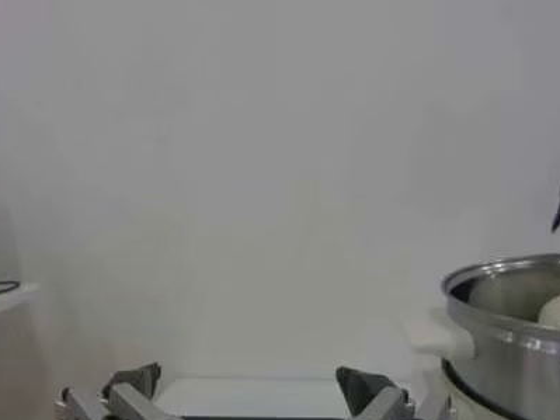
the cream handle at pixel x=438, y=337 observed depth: 37.1 cm
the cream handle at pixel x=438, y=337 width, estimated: 4.2 cm
